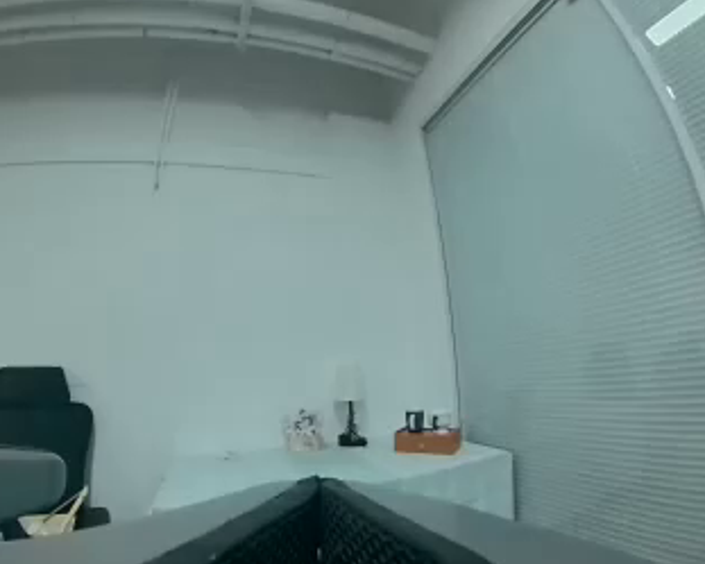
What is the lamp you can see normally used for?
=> Giving light.
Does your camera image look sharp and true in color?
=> No, it looks somewhat soft and has a cool, bluish-green tint.
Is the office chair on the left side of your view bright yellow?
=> No, it's black.
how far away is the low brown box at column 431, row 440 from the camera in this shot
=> approximately 1.22 meters
